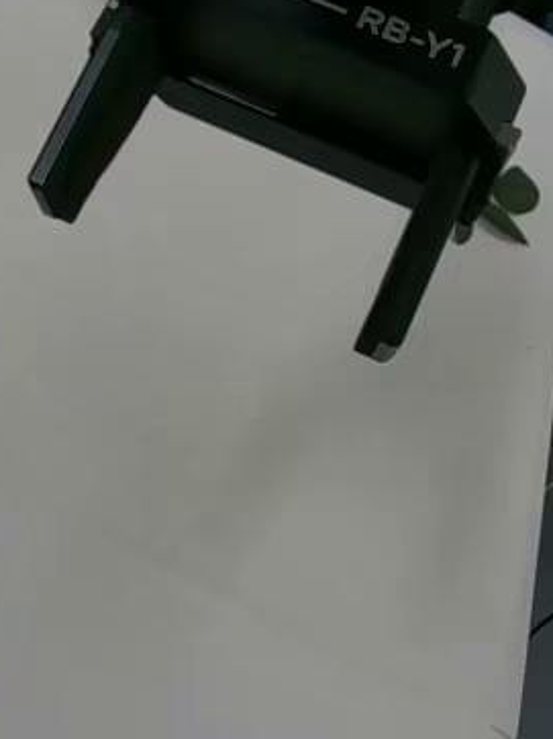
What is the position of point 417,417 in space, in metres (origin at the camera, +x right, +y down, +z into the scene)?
(0.093, 0.032, 0.530)

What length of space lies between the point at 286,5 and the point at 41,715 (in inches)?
11.58

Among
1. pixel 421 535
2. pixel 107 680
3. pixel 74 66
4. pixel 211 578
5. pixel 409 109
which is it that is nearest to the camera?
pixel 409 109

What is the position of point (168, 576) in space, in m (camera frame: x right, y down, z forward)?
(-0.054, 0.104, 0.397)

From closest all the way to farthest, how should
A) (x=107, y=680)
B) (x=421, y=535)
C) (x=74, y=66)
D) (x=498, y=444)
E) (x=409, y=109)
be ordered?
(x=409, y=109) < (x=107, y=680) < (x=421, y=535) < (x=498, y=444) < (x=74, y=66)

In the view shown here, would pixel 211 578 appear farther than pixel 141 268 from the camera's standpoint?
No

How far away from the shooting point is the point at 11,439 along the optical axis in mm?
410

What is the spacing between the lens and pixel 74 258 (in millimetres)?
499

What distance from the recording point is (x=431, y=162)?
9.01 inches

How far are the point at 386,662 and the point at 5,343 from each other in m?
0.27

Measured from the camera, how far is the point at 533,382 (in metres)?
0.60

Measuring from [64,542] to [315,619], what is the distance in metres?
0.13

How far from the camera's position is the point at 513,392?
580 millimetres

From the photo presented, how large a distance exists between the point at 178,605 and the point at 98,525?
56 millimetres

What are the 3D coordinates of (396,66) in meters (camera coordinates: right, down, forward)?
(0.031, -0.078, 0.208)

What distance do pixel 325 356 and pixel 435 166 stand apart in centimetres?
31.3

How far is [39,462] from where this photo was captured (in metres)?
0.41

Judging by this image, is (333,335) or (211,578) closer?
(211,578)

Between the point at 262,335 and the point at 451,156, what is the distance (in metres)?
0.31

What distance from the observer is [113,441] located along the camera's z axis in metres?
0.43

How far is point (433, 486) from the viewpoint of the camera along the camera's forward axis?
19.63 inches

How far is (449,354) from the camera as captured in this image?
57.8cm

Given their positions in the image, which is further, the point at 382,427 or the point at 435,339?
the point at 435,339
